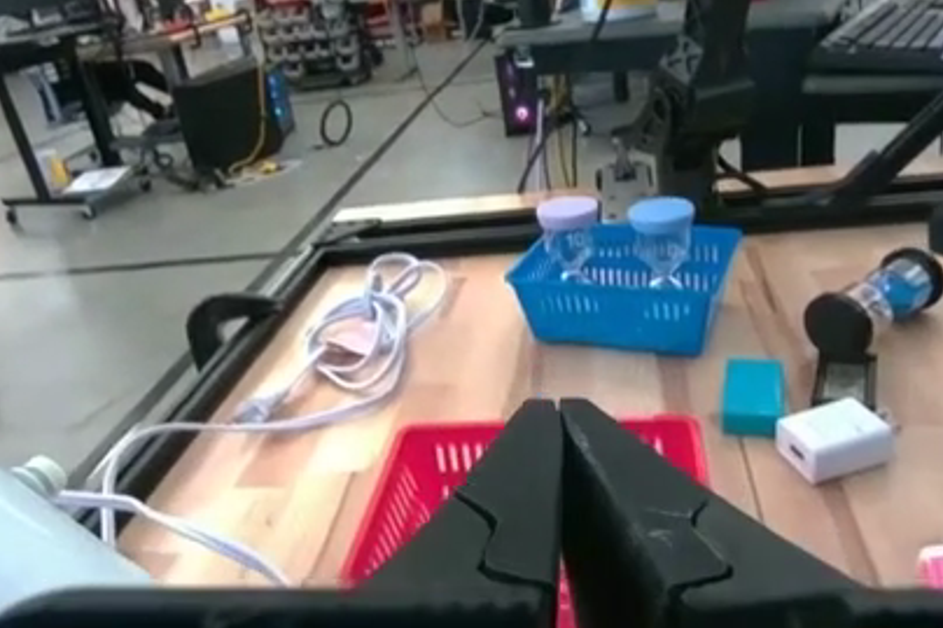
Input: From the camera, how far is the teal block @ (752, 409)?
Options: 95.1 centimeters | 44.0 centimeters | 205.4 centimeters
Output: 44.0 centimeters
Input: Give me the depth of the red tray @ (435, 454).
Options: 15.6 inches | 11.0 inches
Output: 15.6 inches
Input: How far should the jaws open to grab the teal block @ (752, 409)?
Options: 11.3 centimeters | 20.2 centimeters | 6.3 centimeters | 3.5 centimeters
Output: 3.5 centimeters
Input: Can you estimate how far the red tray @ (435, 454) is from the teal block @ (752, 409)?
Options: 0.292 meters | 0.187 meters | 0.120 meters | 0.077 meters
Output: 0.187 meters
